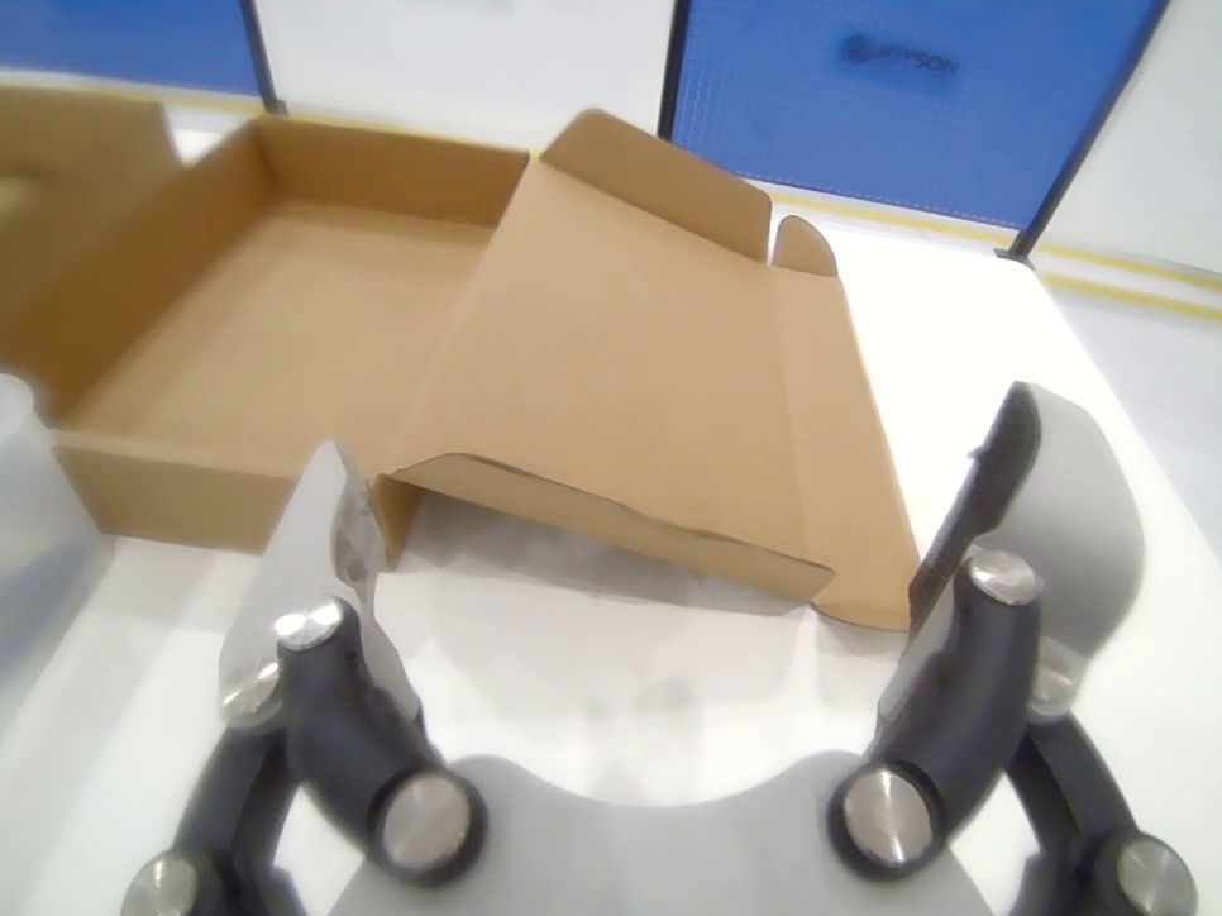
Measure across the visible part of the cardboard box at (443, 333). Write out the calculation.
Real size ≈ 48.5 cm
Opposite edges: (45, 285), (867, 385)
Size in pixels = √((867 − 45)² + (385 − 285)²) = 828 px
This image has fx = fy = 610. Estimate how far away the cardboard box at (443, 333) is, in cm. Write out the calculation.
Distance = focal length × real size ÷ size in pixels = 610 × 48.5 ÷ 828 = 35.7 cm
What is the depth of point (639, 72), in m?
2.12
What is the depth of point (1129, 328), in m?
2.27
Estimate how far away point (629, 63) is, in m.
2.10
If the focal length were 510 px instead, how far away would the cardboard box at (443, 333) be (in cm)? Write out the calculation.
Distance = focal length × real size ÷ size in pixels = 510 × 48.5 ÷ 828 = 29.9 cm
